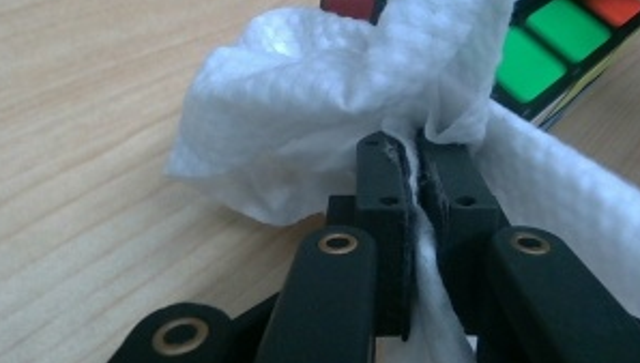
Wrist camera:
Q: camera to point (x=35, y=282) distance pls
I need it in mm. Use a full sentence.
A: Seen from the camera, point (x=35, y=282) lies at a depth of 113 millimetres.
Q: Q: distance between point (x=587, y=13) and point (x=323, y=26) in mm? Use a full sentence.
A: The distance separating point (x=587, y=13) and point (x=323, y=26) is roughly 57 millimetres.
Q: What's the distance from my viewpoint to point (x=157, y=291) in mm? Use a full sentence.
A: From where the picture was taken, point (x=157, y=291) is about 115 millimetres away.
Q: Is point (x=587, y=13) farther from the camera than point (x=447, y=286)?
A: yes
